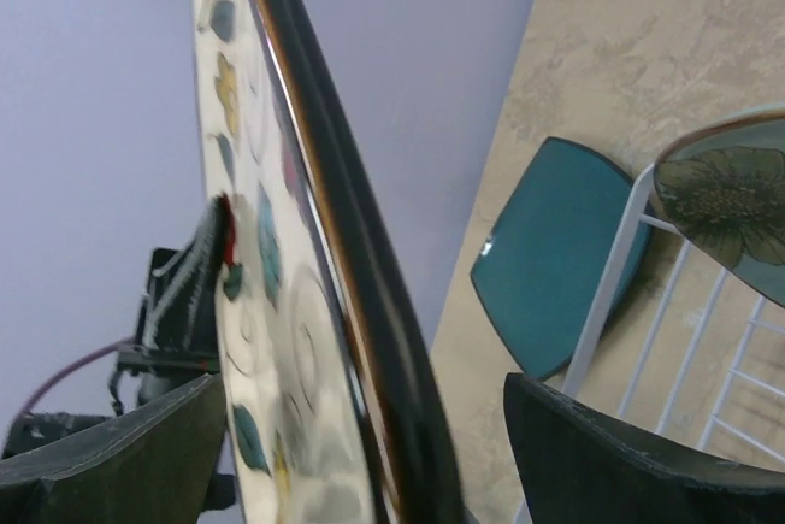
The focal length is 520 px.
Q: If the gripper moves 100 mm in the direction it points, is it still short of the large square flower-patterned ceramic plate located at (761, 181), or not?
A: no
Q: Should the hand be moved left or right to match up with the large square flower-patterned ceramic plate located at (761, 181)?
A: right
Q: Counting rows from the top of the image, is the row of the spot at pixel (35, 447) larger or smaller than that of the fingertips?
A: larger
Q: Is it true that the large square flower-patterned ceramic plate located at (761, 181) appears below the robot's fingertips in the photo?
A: no
